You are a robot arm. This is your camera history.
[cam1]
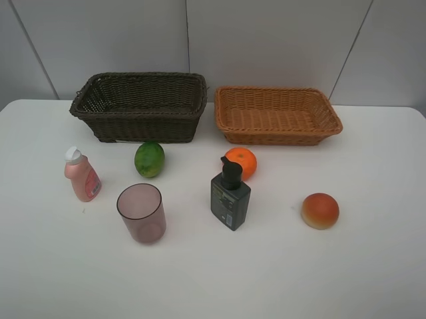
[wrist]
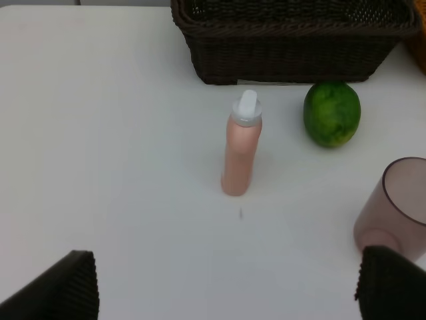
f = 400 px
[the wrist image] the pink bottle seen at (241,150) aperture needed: 2.8 cm
